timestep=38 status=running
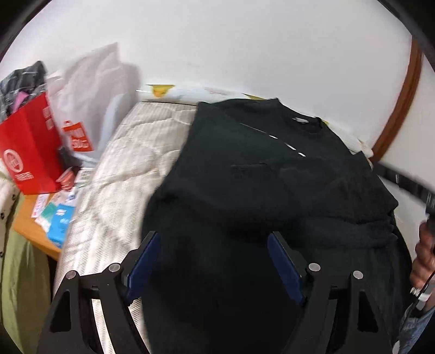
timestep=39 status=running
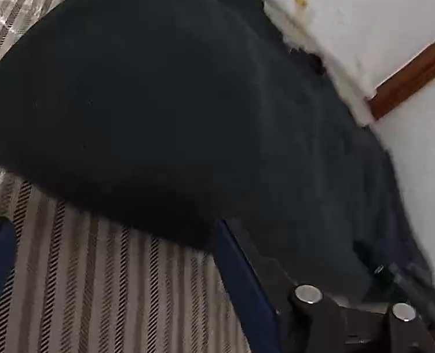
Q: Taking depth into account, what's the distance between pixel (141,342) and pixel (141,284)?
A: 25 millimetres
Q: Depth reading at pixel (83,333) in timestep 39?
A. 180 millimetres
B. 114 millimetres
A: B.
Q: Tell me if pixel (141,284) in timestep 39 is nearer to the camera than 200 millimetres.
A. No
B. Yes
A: B.
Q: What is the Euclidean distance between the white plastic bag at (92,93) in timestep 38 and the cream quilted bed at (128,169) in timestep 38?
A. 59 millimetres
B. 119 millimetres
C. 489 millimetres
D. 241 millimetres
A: D.
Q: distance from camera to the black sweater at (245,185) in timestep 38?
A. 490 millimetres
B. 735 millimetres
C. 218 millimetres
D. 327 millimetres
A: C.
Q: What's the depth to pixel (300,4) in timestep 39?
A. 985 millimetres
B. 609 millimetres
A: B.
